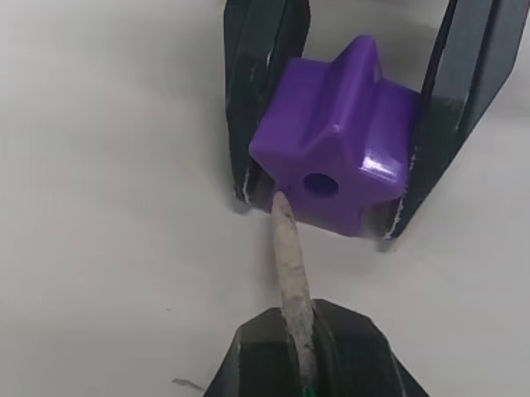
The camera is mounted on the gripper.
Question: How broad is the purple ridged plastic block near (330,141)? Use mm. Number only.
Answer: 34

